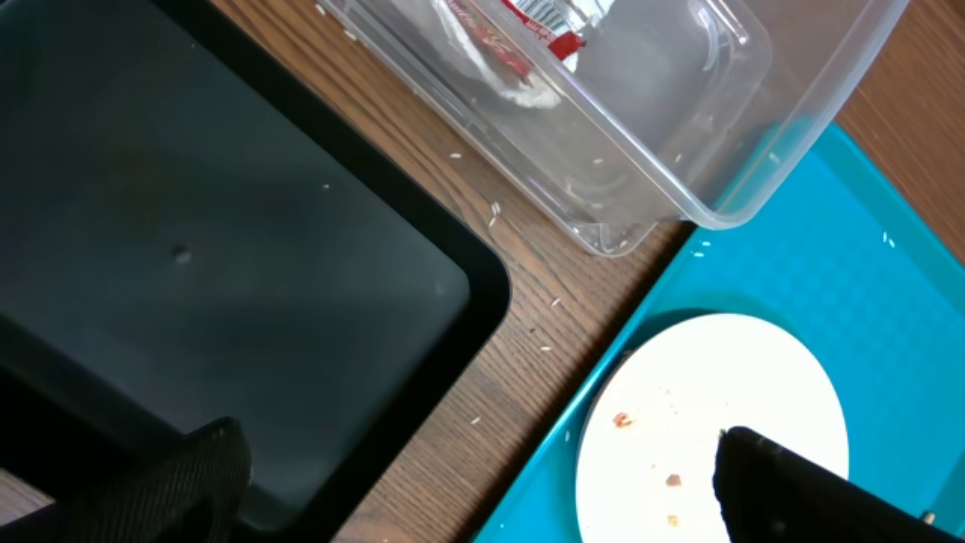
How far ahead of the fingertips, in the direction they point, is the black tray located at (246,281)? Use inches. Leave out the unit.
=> 5.6
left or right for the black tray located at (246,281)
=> left
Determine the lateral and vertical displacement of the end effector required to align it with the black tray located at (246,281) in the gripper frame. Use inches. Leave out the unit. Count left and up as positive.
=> [4.6, -1.5]
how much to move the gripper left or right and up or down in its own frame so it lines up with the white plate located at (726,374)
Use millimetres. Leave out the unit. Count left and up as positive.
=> [-149, -116]
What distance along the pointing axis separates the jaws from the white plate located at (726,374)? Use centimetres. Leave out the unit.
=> 17.1
